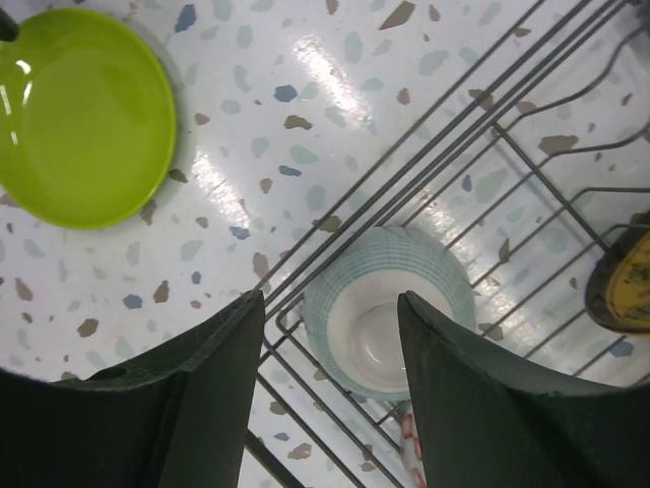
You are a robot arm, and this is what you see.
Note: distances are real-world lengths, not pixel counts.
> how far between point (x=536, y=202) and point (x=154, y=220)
Approximately 27.5 cm.
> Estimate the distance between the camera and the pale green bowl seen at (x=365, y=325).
Looks like 21.8 cm.
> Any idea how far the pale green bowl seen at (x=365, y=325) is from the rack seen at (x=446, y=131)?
My estimate is 14.5 cm.
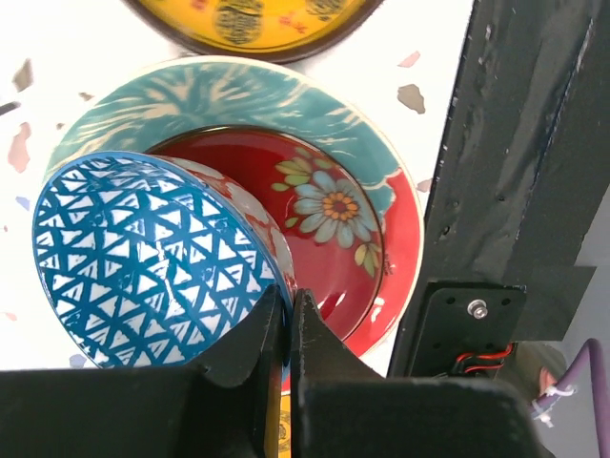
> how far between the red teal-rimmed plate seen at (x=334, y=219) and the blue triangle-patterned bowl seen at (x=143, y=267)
Approximately 10.1 cm.
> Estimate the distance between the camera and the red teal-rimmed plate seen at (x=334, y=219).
Looks like 20.8 cm.
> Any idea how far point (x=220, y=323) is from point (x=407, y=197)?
My estimate is 11.7 cm.
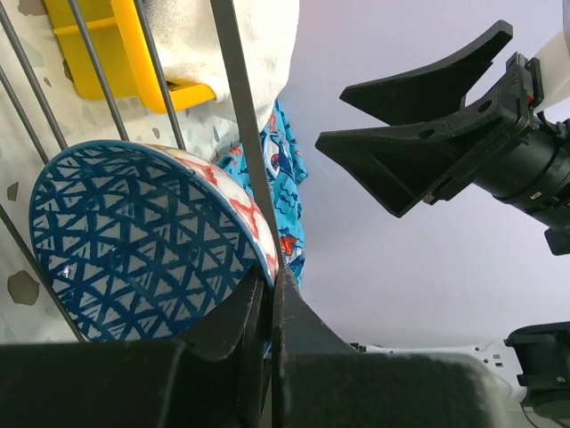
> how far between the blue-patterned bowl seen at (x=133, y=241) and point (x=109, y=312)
Approximately 3.7 cm.
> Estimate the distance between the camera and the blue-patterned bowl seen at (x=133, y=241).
Looks like 17.1 cm.
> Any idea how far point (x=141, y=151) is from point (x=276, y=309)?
My estimate is 7.4 cm.
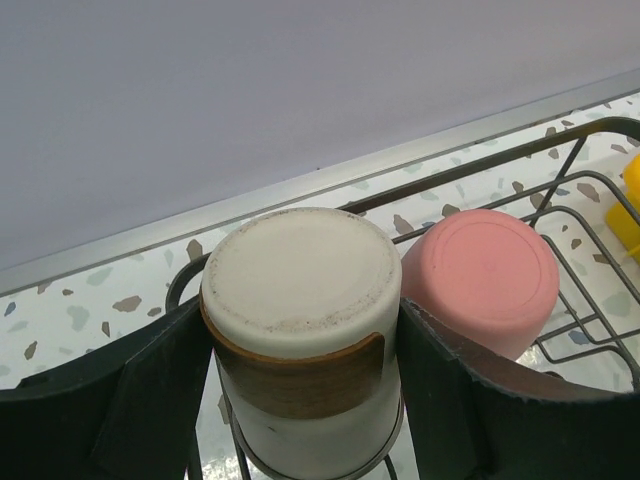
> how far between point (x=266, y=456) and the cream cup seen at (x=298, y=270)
Approximately 7.1 cm.
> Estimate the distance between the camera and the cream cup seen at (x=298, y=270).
Looks like 11.3 cm.
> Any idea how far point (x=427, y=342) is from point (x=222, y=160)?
My estimate is 24.1 cm.
